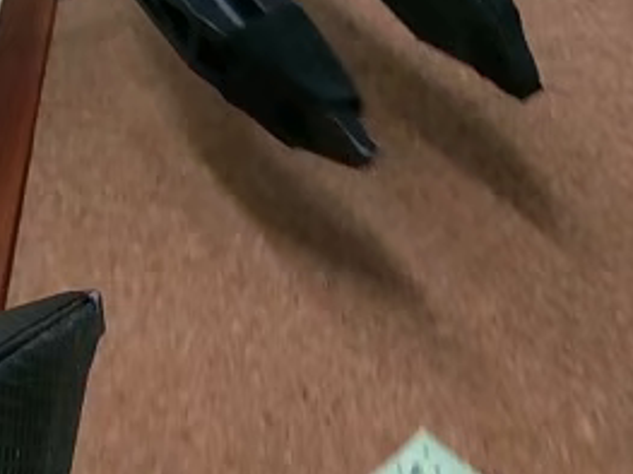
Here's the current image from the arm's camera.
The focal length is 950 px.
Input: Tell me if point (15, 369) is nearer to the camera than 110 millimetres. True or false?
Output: True
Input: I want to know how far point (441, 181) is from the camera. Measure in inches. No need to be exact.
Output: Approximately 9 inches
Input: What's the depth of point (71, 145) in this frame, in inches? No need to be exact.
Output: Approximately 10 inches
